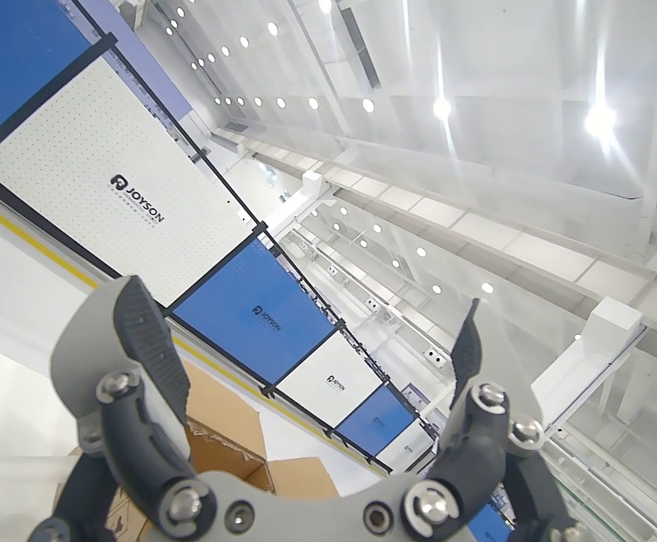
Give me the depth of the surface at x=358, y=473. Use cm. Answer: approx. 427 centimeters
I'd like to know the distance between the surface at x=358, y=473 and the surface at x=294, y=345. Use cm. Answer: approx. 224 centimeters
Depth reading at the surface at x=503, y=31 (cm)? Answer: approx. 749 centimeters
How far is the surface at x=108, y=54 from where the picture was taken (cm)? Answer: approx. 179 centimeters
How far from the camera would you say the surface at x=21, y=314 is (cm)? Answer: approx. 137 centimeters
